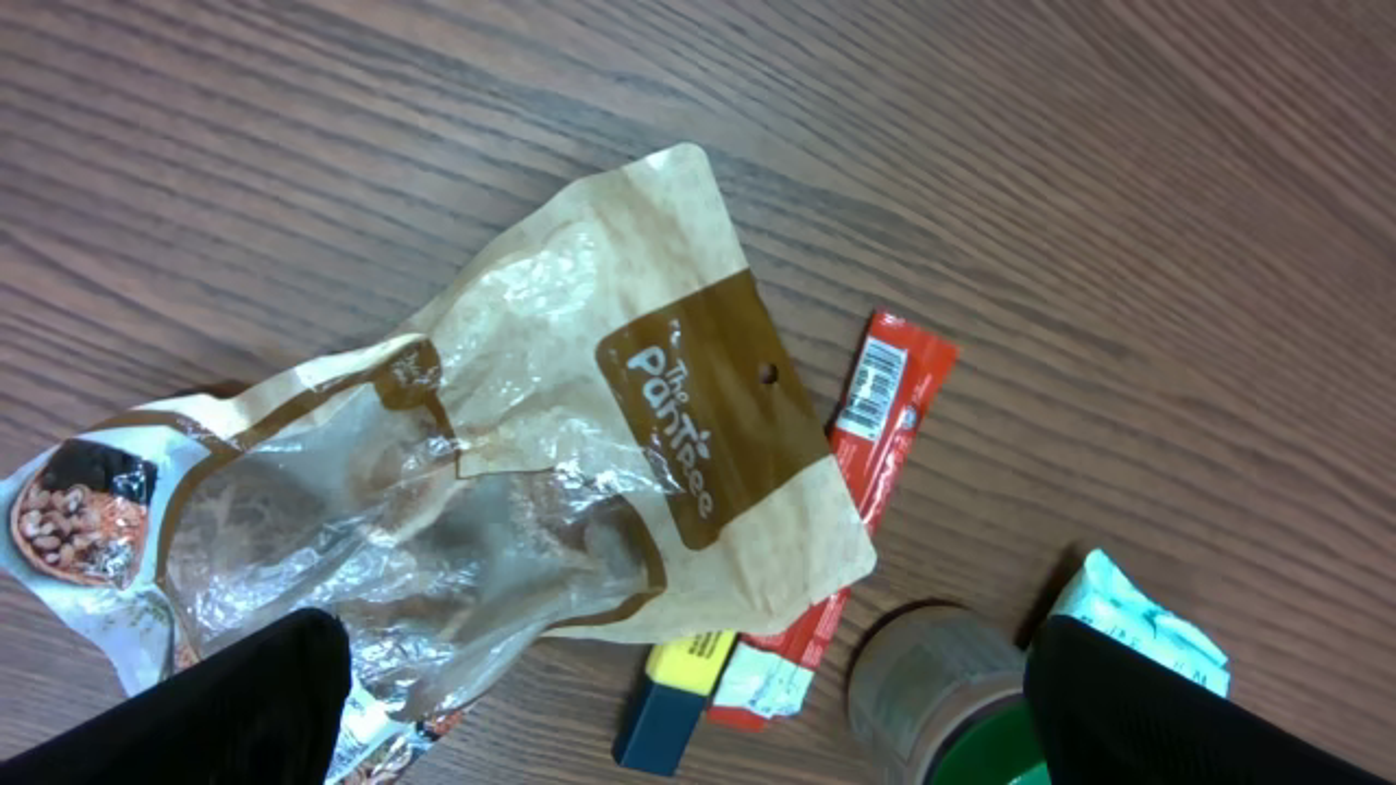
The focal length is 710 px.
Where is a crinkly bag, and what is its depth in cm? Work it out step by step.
Pixel: (439, 524)
Opposite edges: (104, 652), (788, 359)
Size in the image = sqrt((788 - 104)**2 + (652 - 359)**2) = 744 px
True size ~ 21.3 cm
Depth = focal length * true size / size in the image = 710 * 21.3 / 744 = 20.3 cm
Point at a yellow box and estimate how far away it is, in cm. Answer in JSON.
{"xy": [681, 703], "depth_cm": 24.5}
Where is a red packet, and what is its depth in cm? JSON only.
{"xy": [893, 404], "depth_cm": 24.3}
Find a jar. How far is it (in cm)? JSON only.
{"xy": [928, 663], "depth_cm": 23.6}
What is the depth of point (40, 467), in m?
0.179
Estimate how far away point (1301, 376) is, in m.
0.276
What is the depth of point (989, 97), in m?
0.233
